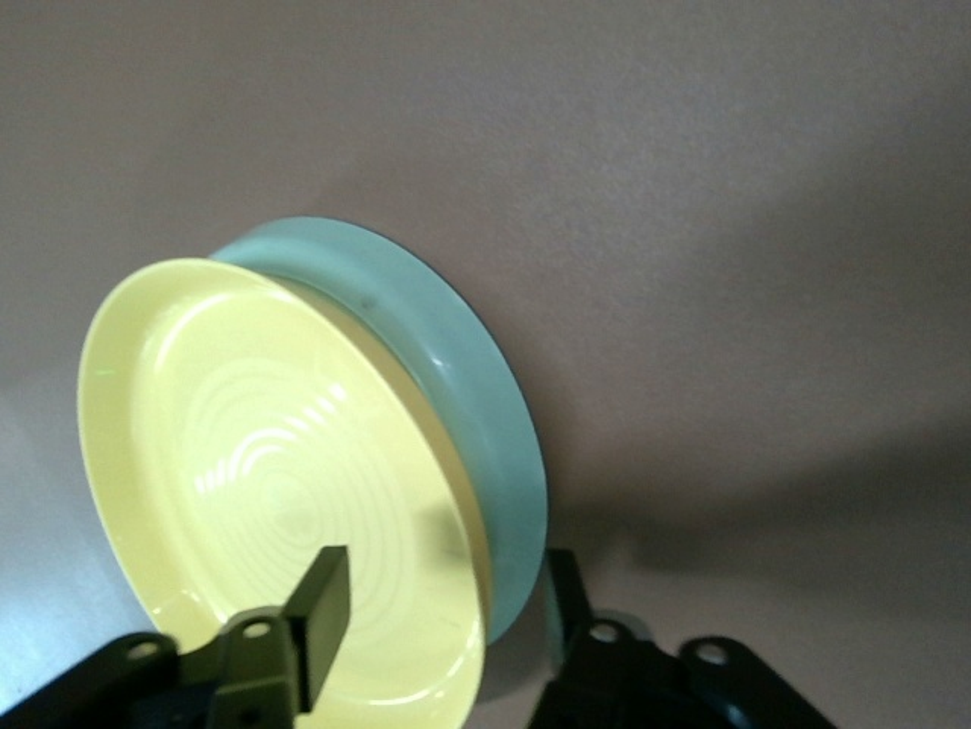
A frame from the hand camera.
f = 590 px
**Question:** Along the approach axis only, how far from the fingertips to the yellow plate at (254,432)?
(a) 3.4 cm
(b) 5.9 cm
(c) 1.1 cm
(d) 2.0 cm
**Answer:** b

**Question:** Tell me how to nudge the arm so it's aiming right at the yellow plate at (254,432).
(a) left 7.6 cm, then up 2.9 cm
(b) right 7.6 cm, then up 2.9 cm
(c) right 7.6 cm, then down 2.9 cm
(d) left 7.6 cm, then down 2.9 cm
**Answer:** a

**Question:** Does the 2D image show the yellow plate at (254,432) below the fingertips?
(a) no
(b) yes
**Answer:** a

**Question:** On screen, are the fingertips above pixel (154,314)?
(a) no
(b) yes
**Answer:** a

